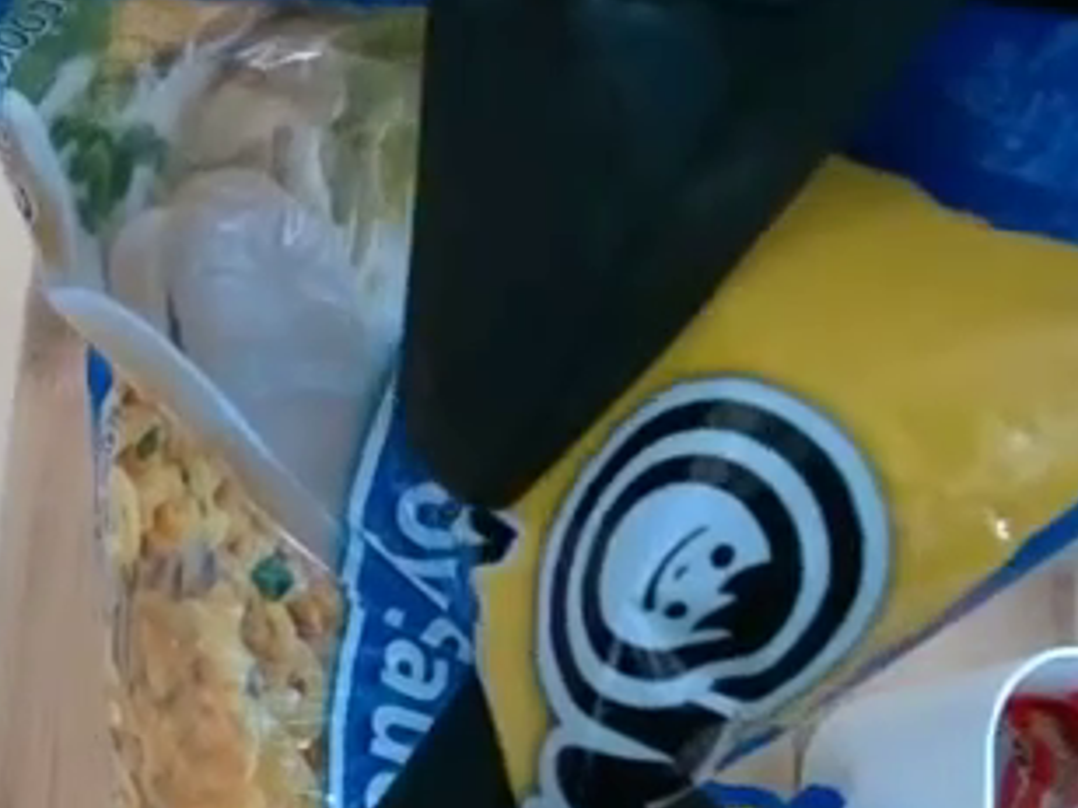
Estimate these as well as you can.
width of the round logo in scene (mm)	21
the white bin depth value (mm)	262
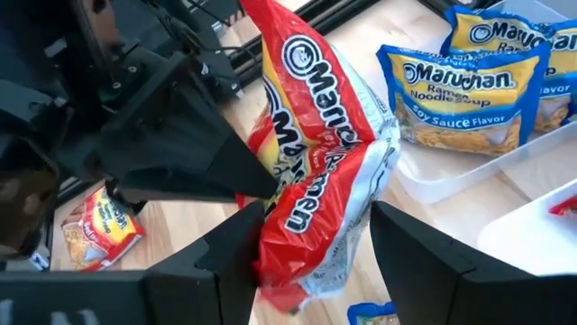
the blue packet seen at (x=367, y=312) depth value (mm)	269
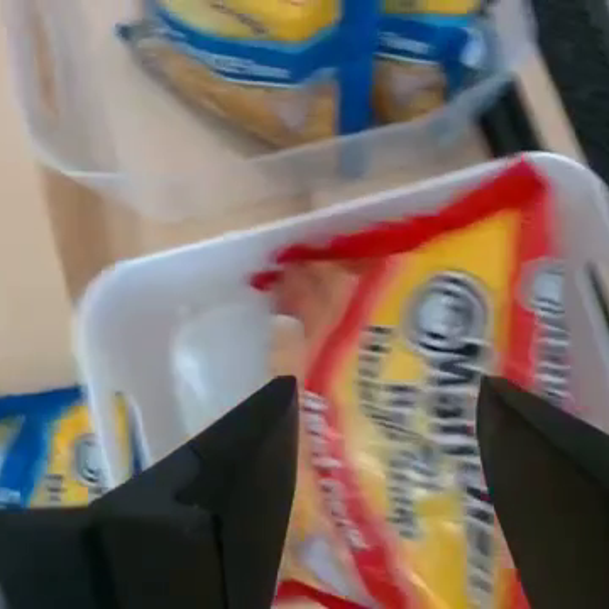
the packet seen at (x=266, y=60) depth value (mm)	221
